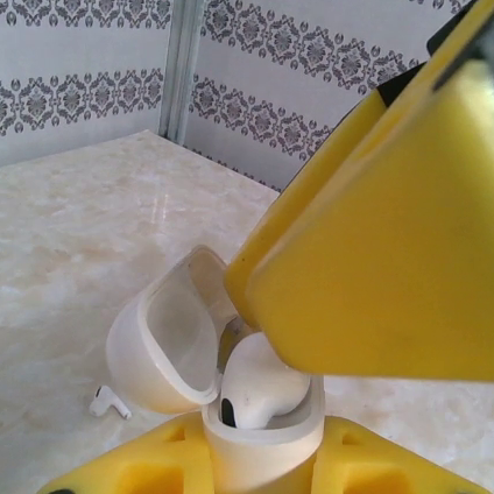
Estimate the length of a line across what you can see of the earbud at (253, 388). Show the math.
Physical size ~ 1.3 cm
Endpoints: (227, 364), (282, 414)
Size in pixels = sqrt((282 - 227)**2 + (414 - 364)**2) = 74 px
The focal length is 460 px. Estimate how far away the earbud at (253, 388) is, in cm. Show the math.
Depth = focal length * physical size / size in pixels = 460 * 1.3 / 74 = 8.1 cm
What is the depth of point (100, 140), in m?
0.754
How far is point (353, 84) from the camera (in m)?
0.695
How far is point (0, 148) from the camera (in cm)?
60.5
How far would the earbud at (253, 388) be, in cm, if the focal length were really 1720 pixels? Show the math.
Depth = focal length * physical size / size in pixels = 1720 * 1.3 / 74 = 30.2 cm
